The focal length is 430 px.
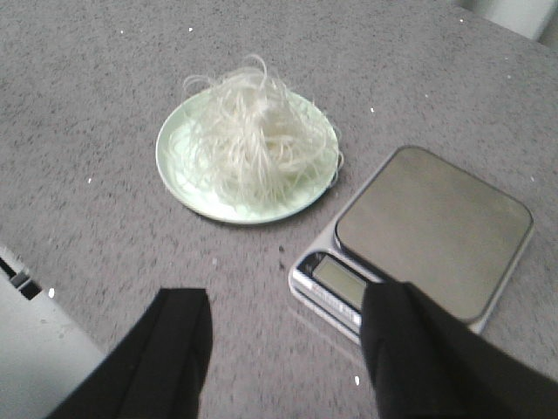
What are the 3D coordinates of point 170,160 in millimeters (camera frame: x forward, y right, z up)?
(429, -106, 39)

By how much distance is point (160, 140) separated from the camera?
0.433 m

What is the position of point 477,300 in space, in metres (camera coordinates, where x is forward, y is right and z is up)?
(0.339, 0.157, -0.079)

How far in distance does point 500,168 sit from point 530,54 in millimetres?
218

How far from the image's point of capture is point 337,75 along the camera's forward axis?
0.531m

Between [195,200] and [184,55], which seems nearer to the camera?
[195,200]

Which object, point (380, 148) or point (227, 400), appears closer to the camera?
point (227, 400)

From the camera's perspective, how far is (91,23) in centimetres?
56.1

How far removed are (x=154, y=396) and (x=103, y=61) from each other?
52.7 centimetres

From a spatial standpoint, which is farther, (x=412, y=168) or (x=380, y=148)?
(x=380, y=148)

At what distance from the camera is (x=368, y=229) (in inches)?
14.53

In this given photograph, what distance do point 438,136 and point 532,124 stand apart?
118 millimetres

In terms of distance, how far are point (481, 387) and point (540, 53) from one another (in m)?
0.639

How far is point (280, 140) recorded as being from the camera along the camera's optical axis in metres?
0.389

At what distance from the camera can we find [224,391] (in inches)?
12.82

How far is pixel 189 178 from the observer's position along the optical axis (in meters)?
0.420

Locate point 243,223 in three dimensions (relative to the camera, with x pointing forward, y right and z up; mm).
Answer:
(390, -30, -21)

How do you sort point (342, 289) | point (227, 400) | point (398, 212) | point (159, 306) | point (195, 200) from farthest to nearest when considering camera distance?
point (195, 200), point (398, 212), point (342, 289), point (227, 400), point (159, 306)

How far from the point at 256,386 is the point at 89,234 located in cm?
20.1

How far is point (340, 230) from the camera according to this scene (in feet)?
1.204

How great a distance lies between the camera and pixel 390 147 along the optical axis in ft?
1.543

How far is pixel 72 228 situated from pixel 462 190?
0.359 m

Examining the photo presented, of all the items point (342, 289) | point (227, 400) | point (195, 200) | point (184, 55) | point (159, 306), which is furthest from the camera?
point (184, 55)
